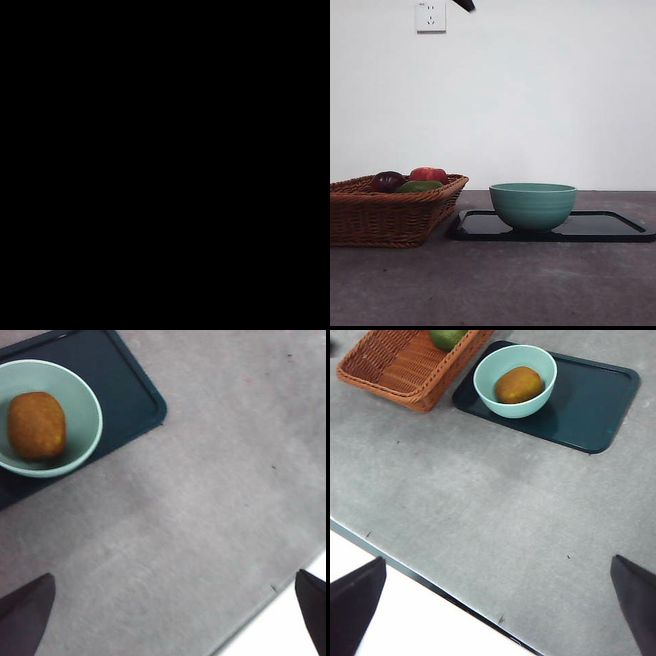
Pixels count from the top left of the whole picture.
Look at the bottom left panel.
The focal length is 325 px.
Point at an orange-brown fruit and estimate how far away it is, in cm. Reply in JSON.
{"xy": [36, 424], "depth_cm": 32.4}
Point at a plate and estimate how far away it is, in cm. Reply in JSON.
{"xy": [124, 380], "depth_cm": 42.1}
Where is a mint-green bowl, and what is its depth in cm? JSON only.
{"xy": [86, 409], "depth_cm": 35.3}
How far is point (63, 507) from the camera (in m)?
0.359
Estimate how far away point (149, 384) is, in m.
0.426
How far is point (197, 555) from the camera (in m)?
0.390
